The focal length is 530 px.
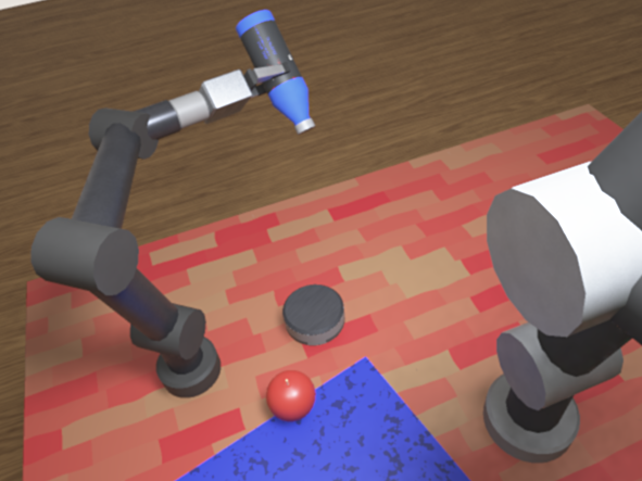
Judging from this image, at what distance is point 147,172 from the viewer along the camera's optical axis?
2.469 m

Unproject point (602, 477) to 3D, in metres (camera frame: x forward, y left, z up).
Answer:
(0.573, -0.309, -0.260)

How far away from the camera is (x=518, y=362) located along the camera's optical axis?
0.503 m

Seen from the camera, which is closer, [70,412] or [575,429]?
[575,429]

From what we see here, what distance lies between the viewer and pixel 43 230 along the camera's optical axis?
1.521 feet

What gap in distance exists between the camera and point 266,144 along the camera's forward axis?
2530 millimetres

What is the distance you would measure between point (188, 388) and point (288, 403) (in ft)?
0.451

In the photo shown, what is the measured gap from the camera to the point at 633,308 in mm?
238

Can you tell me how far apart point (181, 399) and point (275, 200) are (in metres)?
1.615

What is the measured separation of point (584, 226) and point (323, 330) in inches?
19.57

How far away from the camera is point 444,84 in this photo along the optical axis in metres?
2.752

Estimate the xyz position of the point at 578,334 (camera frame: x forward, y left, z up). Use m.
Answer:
(0.419, -0.206, -0.076)

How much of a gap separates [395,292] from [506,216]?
1.663 feet

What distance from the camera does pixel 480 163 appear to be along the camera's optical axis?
94.7 centimetres

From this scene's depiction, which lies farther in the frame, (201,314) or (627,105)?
(627,105)

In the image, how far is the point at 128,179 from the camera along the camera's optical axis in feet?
1.944

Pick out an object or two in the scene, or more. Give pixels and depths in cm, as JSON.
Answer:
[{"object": "bottle", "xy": [275, 53], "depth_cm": 78.5}, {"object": "can", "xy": [314, 314], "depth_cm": 71.4}]

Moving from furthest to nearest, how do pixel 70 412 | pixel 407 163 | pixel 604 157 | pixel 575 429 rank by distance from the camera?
1. pixel 407 163
2. pixel 70 412
3. pixel 575 429
4. pixel 604 157
